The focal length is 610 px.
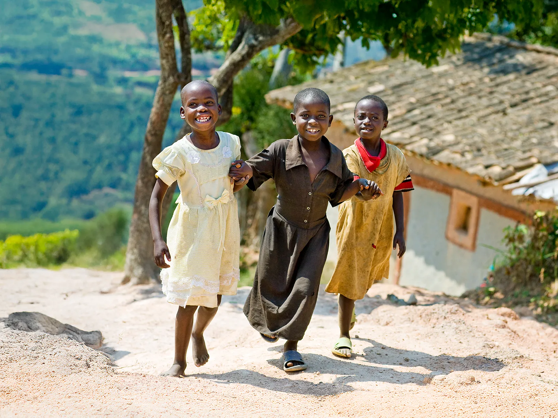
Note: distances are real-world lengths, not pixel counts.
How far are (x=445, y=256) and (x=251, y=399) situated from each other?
601cm

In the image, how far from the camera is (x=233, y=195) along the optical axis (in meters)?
3.36

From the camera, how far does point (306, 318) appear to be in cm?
338

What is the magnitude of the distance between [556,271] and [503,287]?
0.64m

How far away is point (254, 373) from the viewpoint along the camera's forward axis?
3.46 metres

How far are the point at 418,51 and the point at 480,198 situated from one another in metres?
2.01

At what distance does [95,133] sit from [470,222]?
16.0 meters

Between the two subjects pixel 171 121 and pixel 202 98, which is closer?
pixel 202 98

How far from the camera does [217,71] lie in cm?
640

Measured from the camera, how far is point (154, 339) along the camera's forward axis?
4.65 metres

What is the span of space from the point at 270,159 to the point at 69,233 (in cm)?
932

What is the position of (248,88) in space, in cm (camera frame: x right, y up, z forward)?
(-64, 247, 1252)

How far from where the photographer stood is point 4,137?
19.9 m

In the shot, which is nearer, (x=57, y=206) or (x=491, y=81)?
(x=491, y=81)

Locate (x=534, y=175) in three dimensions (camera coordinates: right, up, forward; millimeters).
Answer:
(2794, 368, 6652)

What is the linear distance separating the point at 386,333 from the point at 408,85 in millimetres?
6343

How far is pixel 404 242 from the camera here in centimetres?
375

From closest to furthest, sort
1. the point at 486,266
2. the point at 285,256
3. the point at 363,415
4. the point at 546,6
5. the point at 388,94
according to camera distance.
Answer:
the point at 363,415 < the point at 285,256 < the point at 486,266 < the point at 388,94 < the point at 546,6

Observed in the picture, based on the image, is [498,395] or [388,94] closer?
[498,395]

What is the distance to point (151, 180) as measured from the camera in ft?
22.0

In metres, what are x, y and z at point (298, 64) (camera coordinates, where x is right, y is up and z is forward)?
(0.23, 1.74, 7.31)

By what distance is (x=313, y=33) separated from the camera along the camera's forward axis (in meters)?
6.81

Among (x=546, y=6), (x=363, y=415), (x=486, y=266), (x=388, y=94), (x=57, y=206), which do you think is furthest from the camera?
(x=57, y=206)
